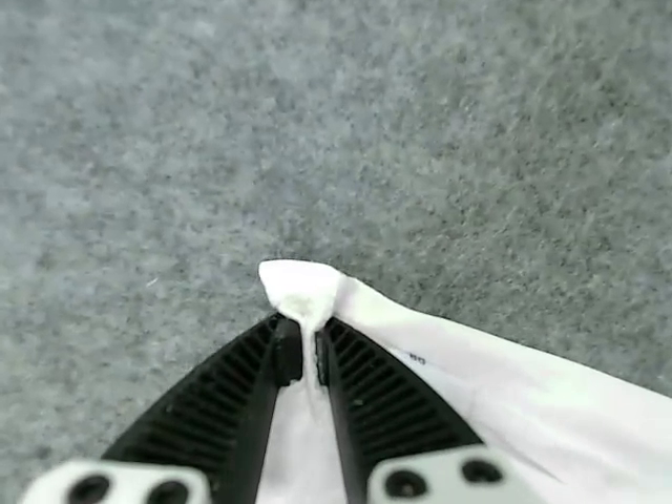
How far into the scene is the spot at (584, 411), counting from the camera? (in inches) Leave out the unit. 5.0
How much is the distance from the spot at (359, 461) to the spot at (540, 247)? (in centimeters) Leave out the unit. 7.5
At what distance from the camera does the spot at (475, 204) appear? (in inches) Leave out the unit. 4.7
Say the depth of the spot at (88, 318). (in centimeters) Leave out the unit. 11.5
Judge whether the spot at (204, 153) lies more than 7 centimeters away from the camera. Yes
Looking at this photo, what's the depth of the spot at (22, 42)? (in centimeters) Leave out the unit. 10.0
